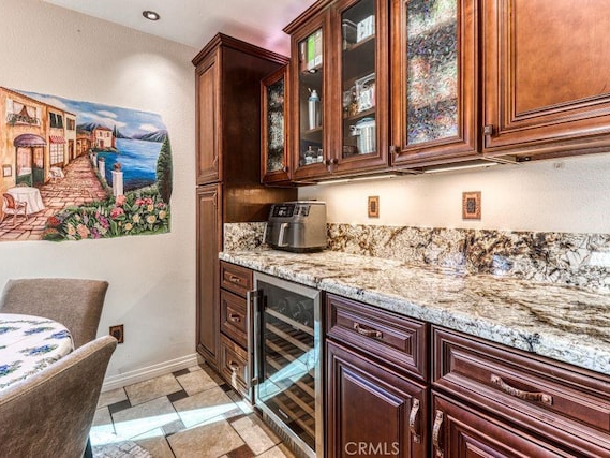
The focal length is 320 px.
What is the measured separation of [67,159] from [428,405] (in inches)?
93.2

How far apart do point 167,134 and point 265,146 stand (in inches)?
29.6

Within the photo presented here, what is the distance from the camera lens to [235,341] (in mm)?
2039

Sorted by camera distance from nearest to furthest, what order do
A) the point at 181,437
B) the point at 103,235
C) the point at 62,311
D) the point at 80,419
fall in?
the point at 80,419 → the point at 62,311 → the point at 181,437 → the point at 103,235

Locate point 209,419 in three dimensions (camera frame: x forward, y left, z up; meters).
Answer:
(1.87, 0.57, -1.13)

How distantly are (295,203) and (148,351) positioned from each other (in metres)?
1.55

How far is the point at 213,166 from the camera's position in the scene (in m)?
2.27

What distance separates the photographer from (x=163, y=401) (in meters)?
2.05

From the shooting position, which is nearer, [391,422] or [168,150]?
[391,422]

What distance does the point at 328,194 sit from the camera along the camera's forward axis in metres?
2.26

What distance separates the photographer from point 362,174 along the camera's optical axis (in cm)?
169

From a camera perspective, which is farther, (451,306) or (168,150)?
(168,150)

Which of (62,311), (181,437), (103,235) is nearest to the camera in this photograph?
(62,311)

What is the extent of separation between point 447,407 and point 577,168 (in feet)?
3.31

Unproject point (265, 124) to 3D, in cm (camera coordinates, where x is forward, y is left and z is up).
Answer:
(232, 29, 77)

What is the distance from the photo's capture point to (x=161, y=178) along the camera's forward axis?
7.71 feet

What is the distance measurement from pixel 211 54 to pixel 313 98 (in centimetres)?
92

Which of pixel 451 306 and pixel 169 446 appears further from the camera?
pixel 169 446

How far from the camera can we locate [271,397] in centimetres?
177

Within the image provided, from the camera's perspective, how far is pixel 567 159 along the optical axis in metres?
1.22

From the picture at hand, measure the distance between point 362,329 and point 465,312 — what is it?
40cm

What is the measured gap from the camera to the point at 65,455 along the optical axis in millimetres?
711

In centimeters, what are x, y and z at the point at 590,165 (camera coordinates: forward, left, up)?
(117, -106, 24)
